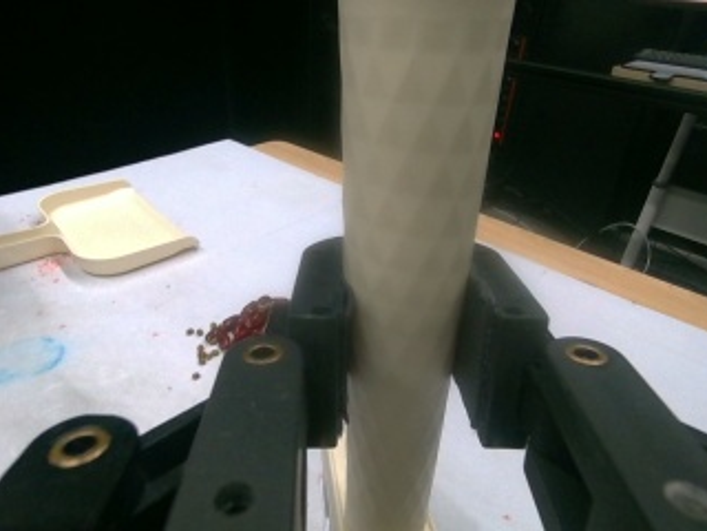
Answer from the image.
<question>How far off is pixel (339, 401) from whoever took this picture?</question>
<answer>roughly 0.080m</answer>
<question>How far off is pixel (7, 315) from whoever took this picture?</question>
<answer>roughly 0.369m</answer>
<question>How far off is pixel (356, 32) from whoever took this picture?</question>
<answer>roughly 0.066m</answer>
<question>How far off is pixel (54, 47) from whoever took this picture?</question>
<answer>roughly 1.073m</answer>
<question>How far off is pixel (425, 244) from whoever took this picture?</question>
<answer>roughly 0.076m</answer>
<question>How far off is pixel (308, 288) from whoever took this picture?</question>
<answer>roughly 0.084m</answer>
